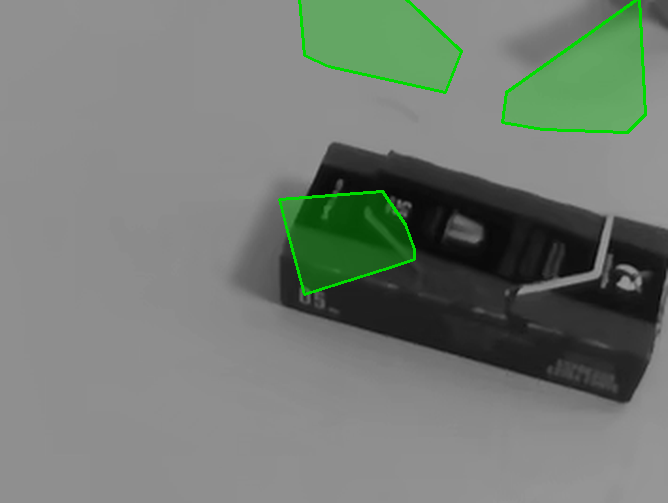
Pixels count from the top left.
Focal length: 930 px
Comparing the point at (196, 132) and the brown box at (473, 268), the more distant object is the point at (196, 132).
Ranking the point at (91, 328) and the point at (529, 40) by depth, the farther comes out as the point at (529, 40).
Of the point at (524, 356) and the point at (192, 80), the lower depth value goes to the point at (524, 356).
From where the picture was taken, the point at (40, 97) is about 0.561 m away.
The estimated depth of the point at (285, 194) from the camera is 0.516 m.
